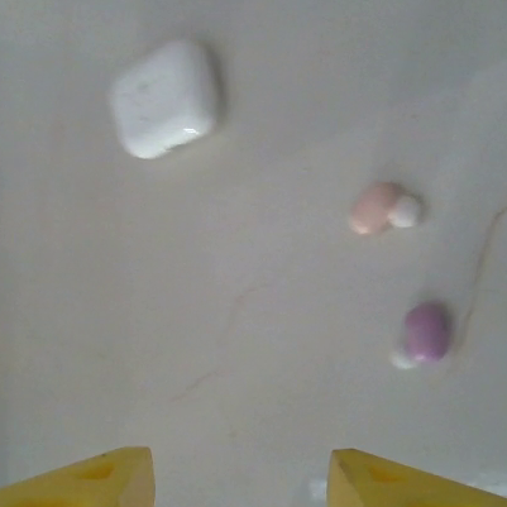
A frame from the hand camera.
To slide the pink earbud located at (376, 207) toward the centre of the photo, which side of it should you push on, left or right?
right
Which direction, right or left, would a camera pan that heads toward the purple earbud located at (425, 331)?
right
